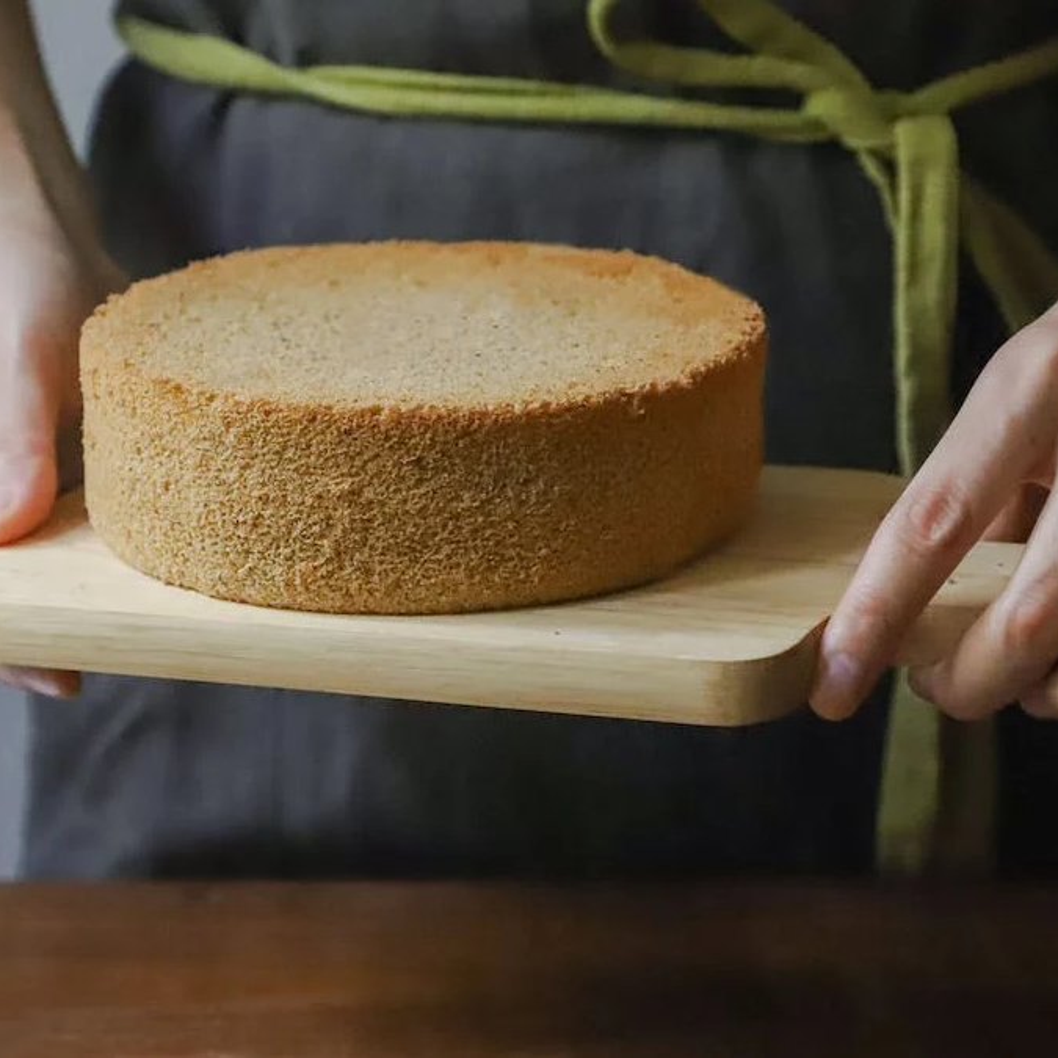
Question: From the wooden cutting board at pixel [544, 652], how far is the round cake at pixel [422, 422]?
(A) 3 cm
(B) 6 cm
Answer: B

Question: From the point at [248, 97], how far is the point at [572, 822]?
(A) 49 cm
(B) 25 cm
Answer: B

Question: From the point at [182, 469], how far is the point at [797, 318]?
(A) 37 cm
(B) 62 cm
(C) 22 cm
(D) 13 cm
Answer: C

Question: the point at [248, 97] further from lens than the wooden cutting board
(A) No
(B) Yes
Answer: B

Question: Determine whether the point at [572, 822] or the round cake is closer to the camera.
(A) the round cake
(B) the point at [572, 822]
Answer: A

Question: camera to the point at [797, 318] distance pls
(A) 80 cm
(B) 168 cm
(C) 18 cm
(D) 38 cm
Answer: A

